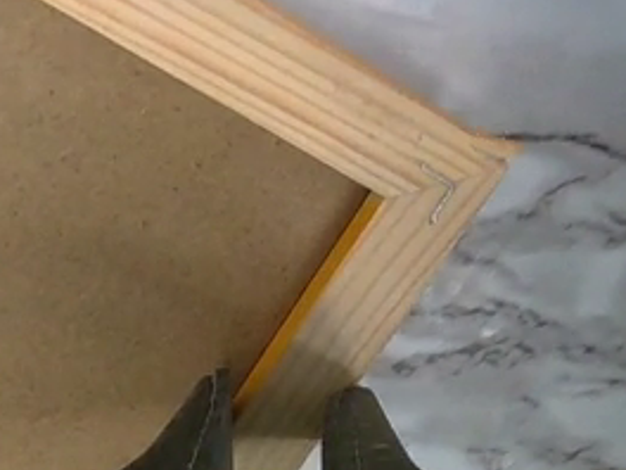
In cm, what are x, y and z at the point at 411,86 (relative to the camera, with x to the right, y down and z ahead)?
(1.7, -2.5, 16.2)

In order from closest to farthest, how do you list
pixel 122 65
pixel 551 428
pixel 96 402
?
pixel 122 65 → pixel 96 402 → pixel 551 428

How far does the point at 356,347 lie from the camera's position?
15.9 centimetres

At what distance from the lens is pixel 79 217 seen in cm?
15.1

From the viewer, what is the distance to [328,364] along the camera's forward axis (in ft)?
0.522

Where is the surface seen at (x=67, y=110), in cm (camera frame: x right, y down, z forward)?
(-3.8, -1.9, 14.5)

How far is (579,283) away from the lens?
18.4 centimetres

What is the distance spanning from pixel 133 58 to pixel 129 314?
0.143ft

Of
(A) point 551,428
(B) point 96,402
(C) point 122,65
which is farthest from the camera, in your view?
(A) point 551,428

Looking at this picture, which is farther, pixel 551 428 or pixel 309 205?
pixel 551 428

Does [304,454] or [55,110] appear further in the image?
[304,454]

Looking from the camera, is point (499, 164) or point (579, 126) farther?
point (579, 126)

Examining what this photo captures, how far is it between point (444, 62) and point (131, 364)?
7.5 cm

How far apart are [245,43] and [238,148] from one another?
0.018 m

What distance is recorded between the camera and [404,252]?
0.152 metres

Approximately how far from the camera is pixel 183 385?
0.541 feet

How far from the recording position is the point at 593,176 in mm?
176

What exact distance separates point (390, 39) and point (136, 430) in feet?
0.270

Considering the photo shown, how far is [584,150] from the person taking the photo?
0.173 meters

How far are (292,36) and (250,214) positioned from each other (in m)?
0.031

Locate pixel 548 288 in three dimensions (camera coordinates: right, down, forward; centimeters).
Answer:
(4.7, 1.1, 18.3)

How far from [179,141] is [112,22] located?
2.2 centimetres

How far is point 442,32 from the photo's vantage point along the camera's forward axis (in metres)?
0.160
